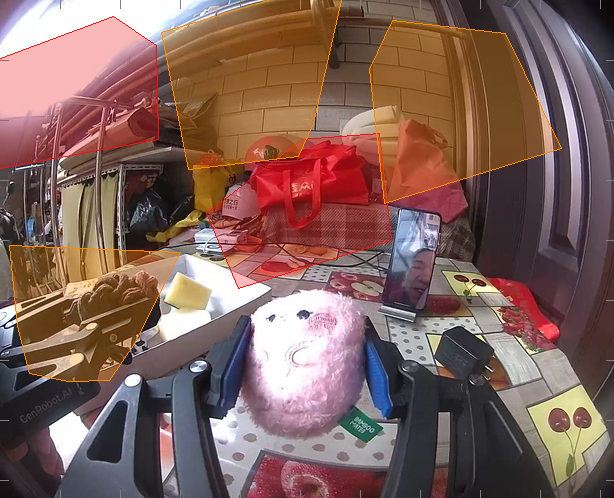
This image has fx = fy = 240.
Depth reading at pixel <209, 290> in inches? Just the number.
12.3

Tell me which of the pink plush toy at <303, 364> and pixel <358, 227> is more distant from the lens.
pixel <358, 227>

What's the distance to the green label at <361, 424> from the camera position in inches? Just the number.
3.0

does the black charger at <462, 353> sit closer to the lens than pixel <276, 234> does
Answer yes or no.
Yes.

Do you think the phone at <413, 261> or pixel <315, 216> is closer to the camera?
phone at <413, 261>

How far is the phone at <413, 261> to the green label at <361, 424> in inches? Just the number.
12.1

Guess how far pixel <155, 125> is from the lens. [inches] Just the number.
27.4

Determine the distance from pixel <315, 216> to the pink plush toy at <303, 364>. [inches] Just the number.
26.3

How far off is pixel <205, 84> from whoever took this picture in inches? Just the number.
41.3

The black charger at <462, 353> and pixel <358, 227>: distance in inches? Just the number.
23.2

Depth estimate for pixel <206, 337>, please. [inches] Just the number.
9.2

